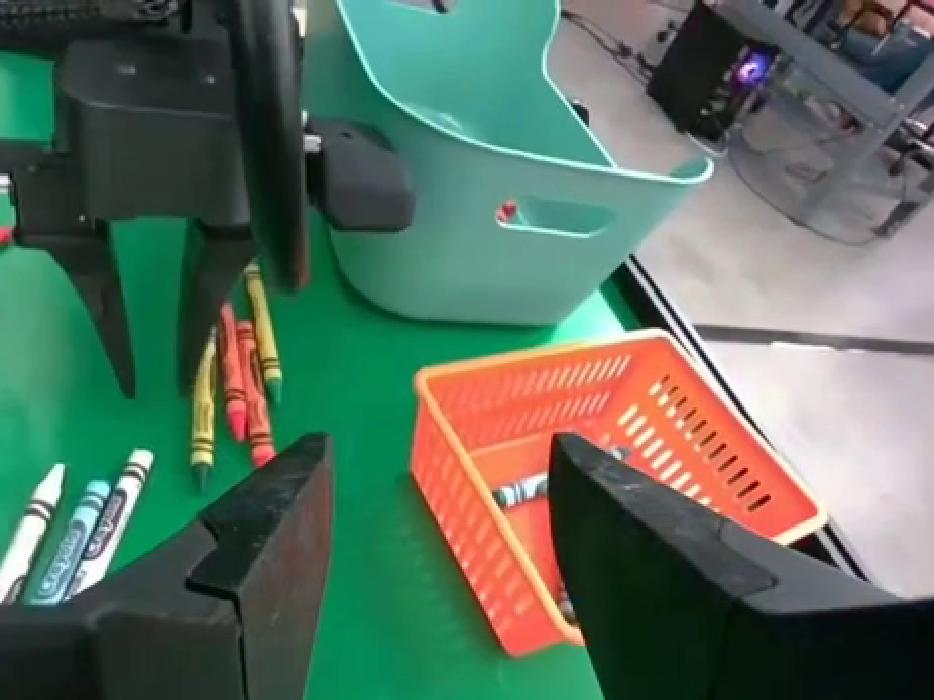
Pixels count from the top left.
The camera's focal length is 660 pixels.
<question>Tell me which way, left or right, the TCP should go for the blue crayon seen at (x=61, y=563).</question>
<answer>That's left.</answer>
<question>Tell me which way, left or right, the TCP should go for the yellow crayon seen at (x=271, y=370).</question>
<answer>That's left.</answer>
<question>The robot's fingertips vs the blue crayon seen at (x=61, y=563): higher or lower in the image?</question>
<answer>The robot's fingertips are higher in the image.</answer>
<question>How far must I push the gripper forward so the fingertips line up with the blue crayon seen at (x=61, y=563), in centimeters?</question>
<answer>Something like 8.3cm.</answer>
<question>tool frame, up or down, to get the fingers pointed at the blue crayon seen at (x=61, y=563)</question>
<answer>It's down.</answer>
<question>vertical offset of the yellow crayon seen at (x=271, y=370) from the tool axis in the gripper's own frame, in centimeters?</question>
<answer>Shift 5.6cm down.</answer>
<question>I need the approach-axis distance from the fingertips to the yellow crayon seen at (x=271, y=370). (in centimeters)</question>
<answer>The yellow crayon seen at (x=271, y=370): 18.4cm.</answer>
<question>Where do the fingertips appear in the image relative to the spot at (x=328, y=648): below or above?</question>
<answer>In the image, the fingertips are above the spot at (x=328, y=648).</answer>
